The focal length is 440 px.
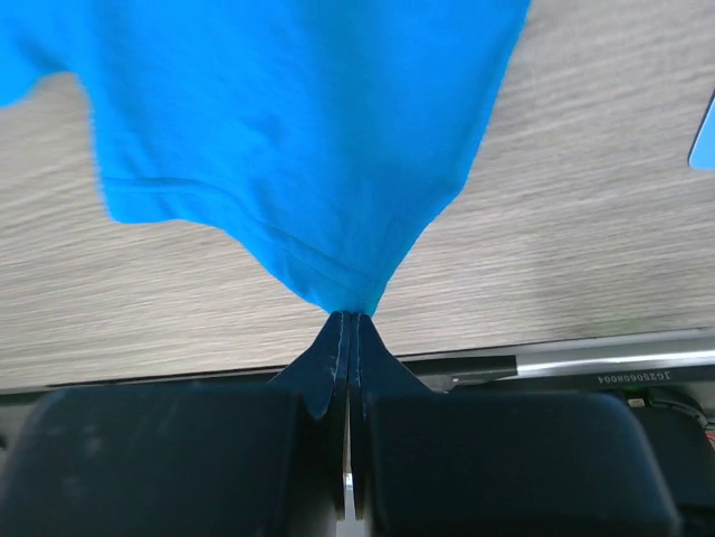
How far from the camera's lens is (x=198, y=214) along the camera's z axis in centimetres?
20.1

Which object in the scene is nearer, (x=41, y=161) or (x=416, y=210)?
(x=416, y=210)

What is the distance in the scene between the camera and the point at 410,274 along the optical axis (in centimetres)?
21.5

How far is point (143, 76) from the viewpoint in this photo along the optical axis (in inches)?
6.49

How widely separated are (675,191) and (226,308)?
0.221 m

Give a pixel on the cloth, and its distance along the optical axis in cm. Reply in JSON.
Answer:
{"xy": [303, 134], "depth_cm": 17.4}

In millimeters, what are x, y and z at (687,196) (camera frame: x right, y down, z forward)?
(129, -28, 170)

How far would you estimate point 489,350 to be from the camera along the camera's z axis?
0.789 ft

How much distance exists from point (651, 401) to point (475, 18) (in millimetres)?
201

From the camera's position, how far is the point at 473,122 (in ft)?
0.528

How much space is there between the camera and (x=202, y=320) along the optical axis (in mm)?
259

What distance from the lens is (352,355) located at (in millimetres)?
103

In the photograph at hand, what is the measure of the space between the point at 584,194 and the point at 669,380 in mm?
120

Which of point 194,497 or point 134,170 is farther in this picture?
point 134,170

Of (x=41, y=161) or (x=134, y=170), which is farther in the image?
(x=41, y=161)

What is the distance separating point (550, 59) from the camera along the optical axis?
0.485ft

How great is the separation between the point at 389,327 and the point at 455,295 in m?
0.042

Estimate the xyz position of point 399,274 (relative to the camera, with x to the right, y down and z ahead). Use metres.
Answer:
(0.020, 0.003, 0.216)
